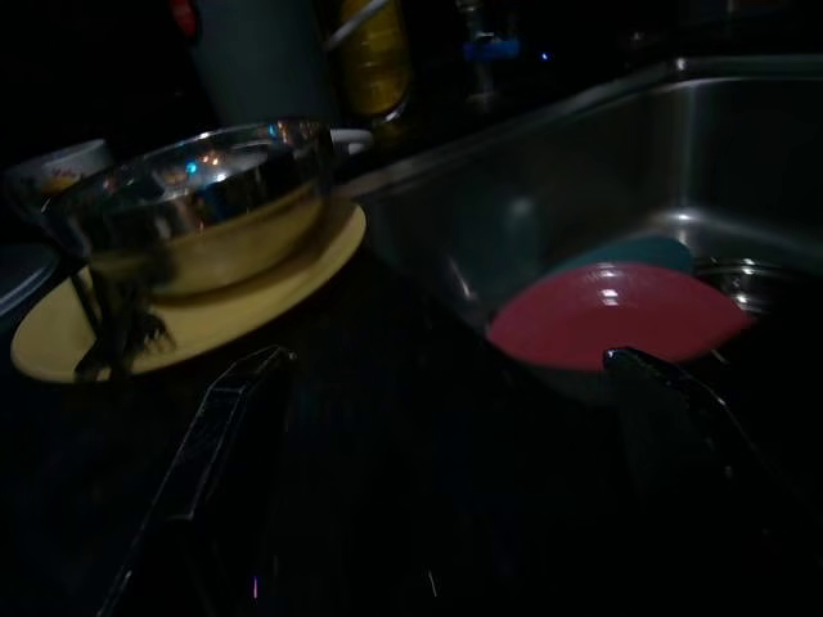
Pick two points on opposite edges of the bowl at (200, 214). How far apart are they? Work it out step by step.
Actual span ≈ 14.5 cm
Edge pixels: (81, 257), (330, 169)
Span in the image = sqrt((330 - 81)^2 + (257 - 169)^2) = 264 px
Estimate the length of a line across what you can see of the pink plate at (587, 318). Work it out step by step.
Actual span ≈ 19.0 cm
Edge pixels: (488, 329), (732, 302)
Span in the image = sqrt((732 - 488)^2 + (329 - 302)^2) = 245 px
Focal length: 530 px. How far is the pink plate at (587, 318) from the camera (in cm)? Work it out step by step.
Distance from the camera = focal length * actual span / span in the image = 530 * 19.0 / 245 = 41.1 cm
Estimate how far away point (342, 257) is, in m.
0.299
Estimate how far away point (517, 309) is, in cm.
46.4
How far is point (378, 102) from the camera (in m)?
0.568
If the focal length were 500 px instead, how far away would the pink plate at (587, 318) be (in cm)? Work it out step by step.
Distance from the camera = focal length * actual span / span in the image = 500 * 19.0 / 245 = 38.8 cm
